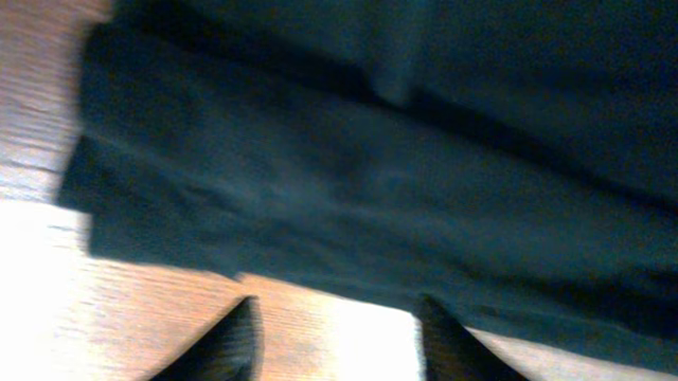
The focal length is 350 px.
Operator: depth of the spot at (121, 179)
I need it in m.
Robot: Somewhere near 0.112 m.
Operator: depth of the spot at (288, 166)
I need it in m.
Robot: Somewhere near 0.116 m.
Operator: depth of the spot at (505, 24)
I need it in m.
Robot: Somewhere near 0.117 m.
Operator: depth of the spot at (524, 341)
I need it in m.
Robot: Somewhere near 0.172 m.
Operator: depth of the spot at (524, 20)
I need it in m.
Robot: Somewhere near 0.117 m.
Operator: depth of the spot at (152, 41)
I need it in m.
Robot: Somewhere near 0.100 m.
